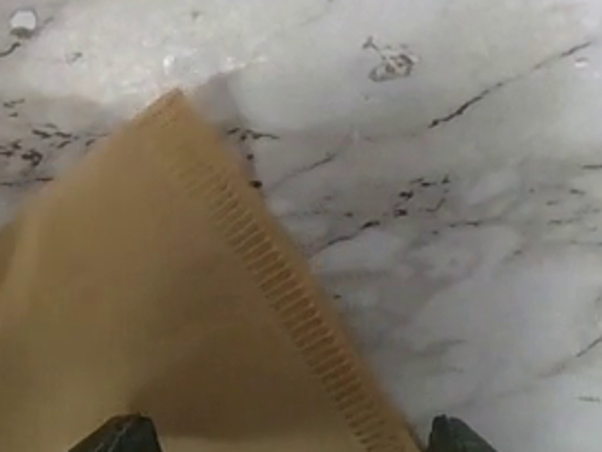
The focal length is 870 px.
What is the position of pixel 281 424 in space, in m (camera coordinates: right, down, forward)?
(-0.003, 0.034, 0.146)

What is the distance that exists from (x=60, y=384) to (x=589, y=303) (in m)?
0.09

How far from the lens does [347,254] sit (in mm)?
142

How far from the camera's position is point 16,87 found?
0.14 meters

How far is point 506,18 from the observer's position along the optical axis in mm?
129

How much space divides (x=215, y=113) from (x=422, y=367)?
5.4 cm

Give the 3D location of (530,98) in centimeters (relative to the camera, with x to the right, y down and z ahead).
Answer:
(3.4, -1.9, 13.1)

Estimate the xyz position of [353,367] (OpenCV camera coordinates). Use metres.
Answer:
(0.009, 0.024, 0.144)

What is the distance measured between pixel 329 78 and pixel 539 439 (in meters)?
0.07

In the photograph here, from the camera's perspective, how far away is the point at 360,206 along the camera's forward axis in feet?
0.46

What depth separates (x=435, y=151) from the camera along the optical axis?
5.33 inches

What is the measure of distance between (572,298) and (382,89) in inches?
1.77

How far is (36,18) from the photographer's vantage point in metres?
0.14

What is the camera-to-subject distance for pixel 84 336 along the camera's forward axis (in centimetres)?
14.4

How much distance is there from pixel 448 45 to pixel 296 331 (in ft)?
0.17

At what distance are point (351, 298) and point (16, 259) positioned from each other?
56 millimetres

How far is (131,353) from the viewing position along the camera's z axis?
0.474 feet

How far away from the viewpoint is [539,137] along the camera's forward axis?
0.435ft
